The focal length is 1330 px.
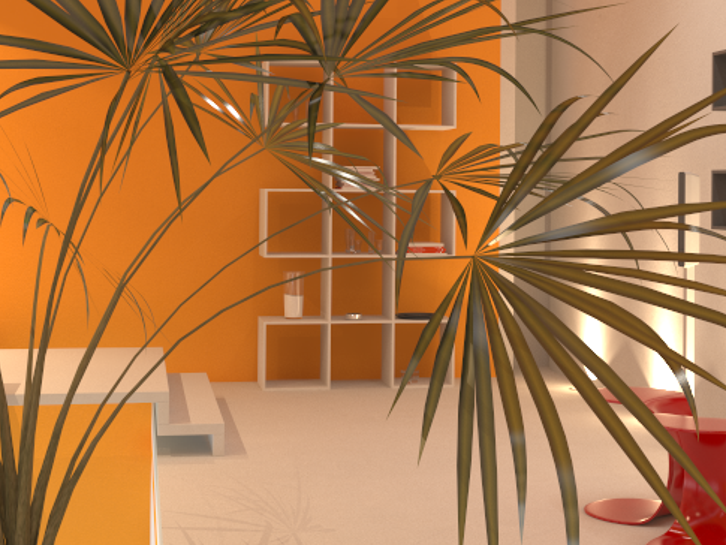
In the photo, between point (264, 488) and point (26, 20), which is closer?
point (264, 488)

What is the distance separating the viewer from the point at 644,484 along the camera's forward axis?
5.61 m

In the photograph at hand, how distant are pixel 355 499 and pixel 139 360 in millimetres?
2198

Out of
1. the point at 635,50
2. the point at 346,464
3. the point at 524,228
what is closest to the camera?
the point at 346,464

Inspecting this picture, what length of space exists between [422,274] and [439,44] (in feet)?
19.2

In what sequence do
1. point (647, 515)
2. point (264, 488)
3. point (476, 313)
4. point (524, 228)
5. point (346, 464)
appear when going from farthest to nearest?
point (524, 228)
point (346, 464)
point (264, 488)
point (647, 515)
point (476, 313)

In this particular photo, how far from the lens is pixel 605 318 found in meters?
2.20

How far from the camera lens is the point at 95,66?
2.34 meters

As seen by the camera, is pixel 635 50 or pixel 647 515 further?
pixel 635 50

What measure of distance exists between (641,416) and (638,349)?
544 cm

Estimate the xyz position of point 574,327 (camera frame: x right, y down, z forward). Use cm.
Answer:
(136, 35, 857)

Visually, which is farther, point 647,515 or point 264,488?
point 264,488

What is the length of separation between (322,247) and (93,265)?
1417mm

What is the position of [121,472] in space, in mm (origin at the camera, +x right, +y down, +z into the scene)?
(-1485, 1225, 8359)

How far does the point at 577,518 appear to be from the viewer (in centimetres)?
207

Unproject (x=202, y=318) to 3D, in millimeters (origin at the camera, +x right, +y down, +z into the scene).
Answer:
(-1001, 280, 8381)

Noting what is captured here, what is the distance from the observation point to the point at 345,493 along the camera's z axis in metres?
5.42

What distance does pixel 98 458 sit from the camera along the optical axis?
833cm

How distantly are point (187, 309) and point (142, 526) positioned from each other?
1.36 meters

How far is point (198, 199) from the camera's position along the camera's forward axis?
8.33 m

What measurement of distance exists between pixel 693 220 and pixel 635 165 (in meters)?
4.02

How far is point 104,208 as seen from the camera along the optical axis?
27.0 ft

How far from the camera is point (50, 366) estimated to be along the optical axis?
6887mm
